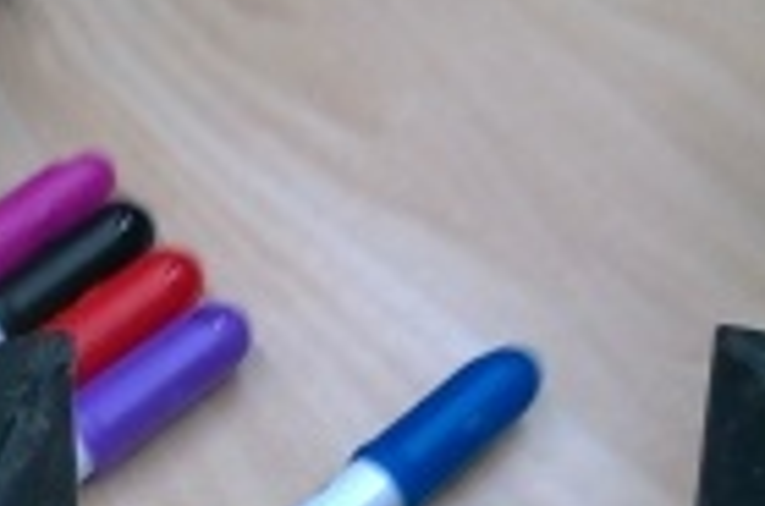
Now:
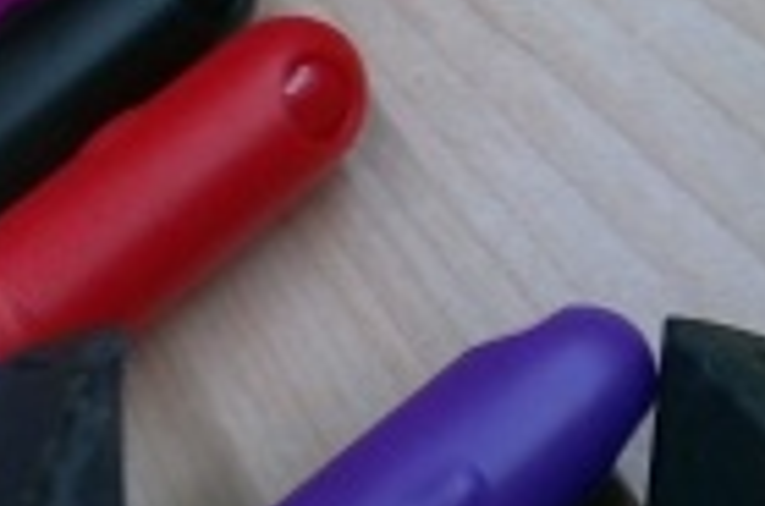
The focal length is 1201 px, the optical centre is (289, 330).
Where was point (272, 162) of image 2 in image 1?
[161, 306]
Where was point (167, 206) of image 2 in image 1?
[116, 322]
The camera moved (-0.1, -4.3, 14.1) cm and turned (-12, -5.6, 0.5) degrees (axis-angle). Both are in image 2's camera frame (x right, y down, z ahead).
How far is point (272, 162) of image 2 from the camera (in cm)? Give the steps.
In image 1: (161, 306)
Lens distortion: small
With the camera's turn undone = (161, 306) rotated by (12, 5.6, -0.5) degrees = (276, 51)
Disparity in y = 51 − 162 = -111 px
Pixels from centre = 51 − 330 = -279 px
Depth = (focal length × move down − pixels from centre × move ahead) ÷ disparity = (1201 × (-4.3) − (-279) × 14.1) ÷ (-111) = (-5164.3 − (-3933.9)) ÷ (-111) = -1230.4 ÷ (-111) = 11.1 cm
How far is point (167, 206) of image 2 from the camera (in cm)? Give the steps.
In image 1: (116, 322)
Lens distortion: small
With the camera's turn undone = (116, 322) rotated by (12, 5.6, -0.5) degrees = (231, 68)
Disparity in y = 68 − 206 = -138 px
Pixels from centre = 68 − 330 = -262 px
Depth = (focal length × move down − pixels from centre × move ahead) ÷ disparity = (1201 × (-4.3) − (-262) × 14.1) ÷ (-138) = (-5164.3 − (-3694.2)) ÷ (-138) = -1470.1 ÷ (-138) = 10.7 cm
